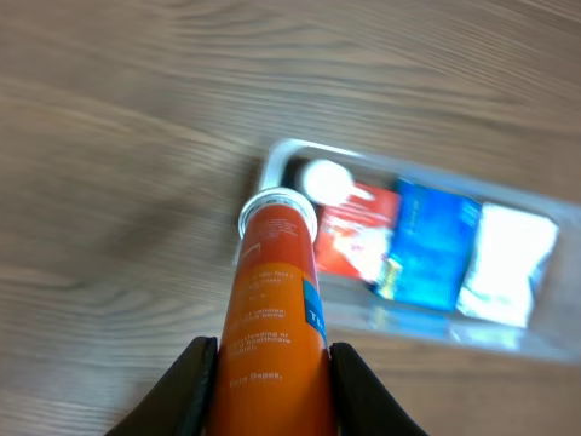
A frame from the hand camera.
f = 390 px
Query: Work out which of the orange tube located at <275, 291> and the point at <229, 42> is closer to the camera. Answer in a sentence.
Result: Comparing the orange tube located at <275, 291> with the point at <229, 42>, the nearer to the camera is the orange tube located at <275, 291>.
Query: Tell me how far it is between the orange tube located at <275, 291> and the point at <32, 296>. Answer in a sentence.
Result: Measured point to point, the orange tube located at <275, 291> and the point at <32, 296> are 33.8 centimetres apart.
Query: Camera distance of the point at <550, 62>? Answer in a sentence.
Result: Looking through the camera, the point at <550, 62> is about 42.2 centimetres away.
Query: depth from camera for the point at <189, 307>
Answer in a sentence.
Result: The distance from the camera to the point at <189, 307> is 37.4 centimetres.
Query: What's the distance to the point at <174, 90> from the camera position? Answer in a sentence.
Result: Looking through the camera, the point at <174, 90> is about 34.6 centimetres away.
